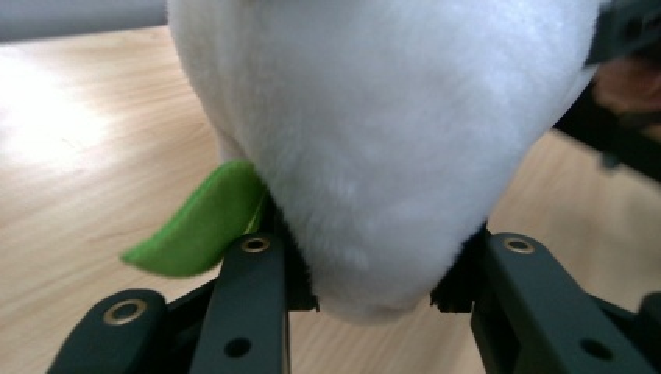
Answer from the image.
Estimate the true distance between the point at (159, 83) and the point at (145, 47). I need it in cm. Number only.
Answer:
7.3
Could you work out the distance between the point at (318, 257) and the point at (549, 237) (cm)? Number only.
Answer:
30.6
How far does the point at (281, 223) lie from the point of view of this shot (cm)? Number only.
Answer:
8.4
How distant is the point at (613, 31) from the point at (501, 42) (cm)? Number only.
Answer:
12.5
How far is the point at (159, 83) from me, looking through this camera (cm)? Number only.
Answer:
32.4
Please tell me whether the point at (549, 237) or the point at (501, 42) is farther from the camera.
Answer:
point at (549, 237)
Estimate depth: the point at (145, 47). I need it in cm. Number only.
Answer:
36.2
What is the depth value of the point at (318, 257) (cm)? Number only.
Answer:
8.1
